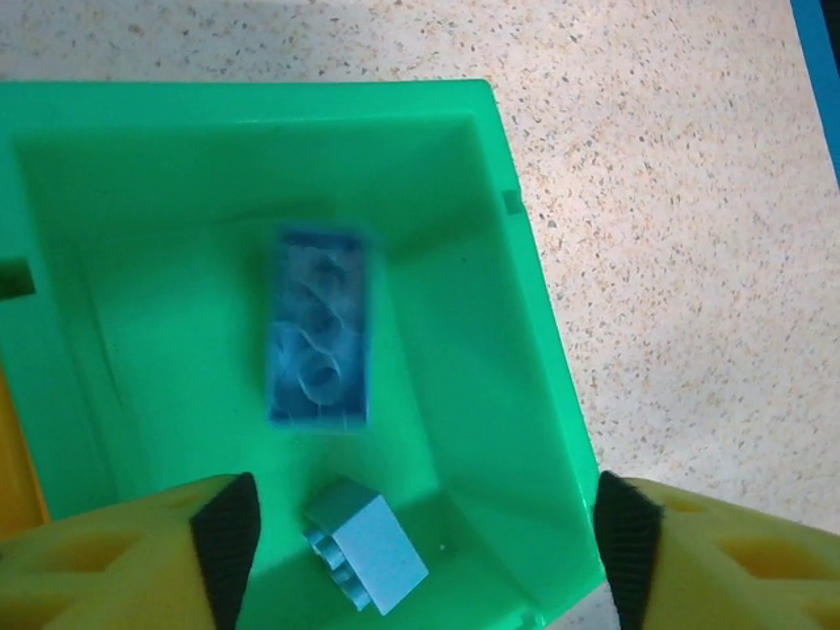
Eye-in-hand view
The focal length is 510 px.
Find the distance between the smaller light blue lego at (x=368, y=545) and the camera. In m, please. Its depth is about 0.154 m.
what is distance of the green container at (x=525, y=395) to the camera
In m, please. Estimated at 0.145 m.
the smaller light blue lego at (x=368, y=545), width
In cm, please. Approximately 2.4 cm.
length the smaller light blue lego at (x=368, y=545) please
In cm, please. It measures roughly 4.3 cm.
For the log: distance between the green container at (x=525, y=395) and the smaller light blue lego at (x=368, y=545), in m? Around 0.066 m, point to point.
